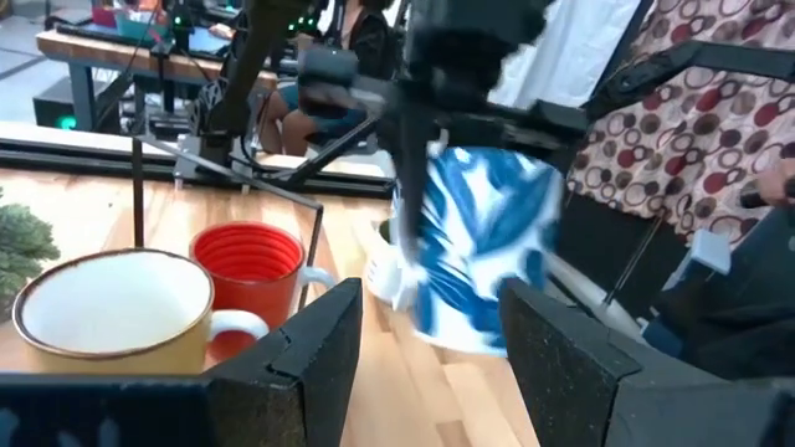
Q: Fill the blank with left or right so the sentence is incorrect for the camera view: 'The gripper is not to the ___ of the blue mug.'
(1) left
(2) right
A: 1
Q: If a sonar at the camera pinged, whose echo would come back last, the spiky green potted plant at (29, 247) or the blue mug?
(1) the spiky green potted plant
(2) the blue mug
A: 1
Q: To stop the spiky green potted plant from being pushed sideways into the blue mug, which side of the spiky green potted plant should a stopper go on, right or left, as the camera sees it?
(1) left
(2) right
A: 2
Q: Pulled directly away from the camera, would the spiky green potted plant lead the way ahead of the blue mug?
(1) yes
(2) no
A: 1
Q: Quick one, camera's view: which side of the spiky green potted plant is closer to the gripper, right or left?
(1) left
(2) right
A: 2
